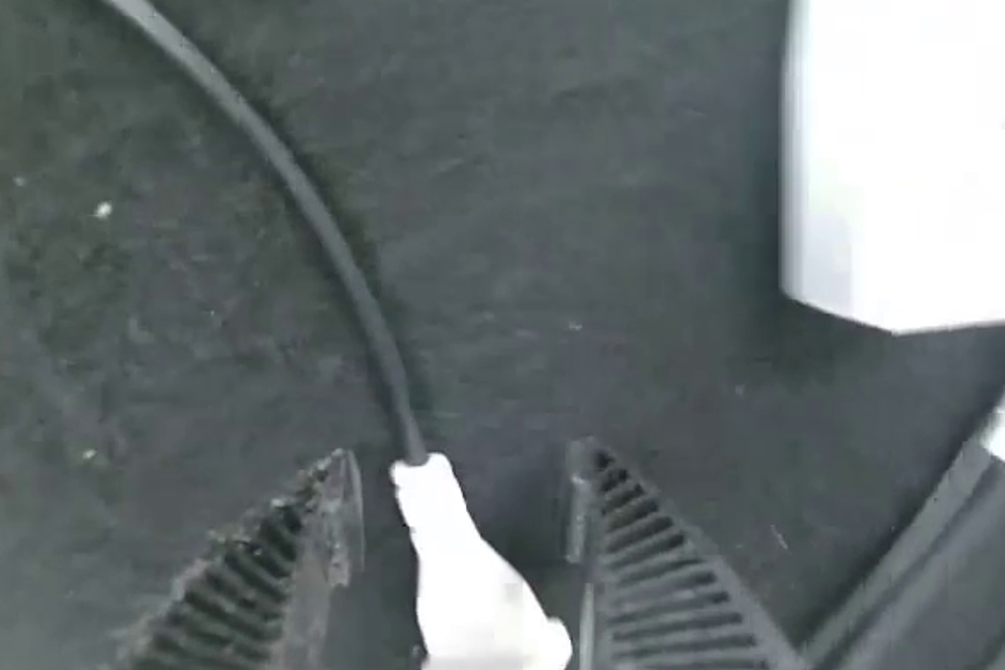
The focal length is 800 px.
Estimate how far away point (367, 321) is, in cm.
11.5
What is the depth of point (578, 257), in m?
0.116
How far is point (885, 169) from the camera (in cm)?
10.0
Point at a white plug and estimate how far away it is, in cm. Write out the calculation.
Pixel: (495, 649)
Edge pixels: (419, 621), (538, 603)
Span in the image = sqrt((538 - 419)**2 + (621 - 603)**2) = 120 px
Actual span ~ 1.9 cm
Depth = focal length * actual span / span in the image = 800 * 1.9 / 120 = 12.7 cm
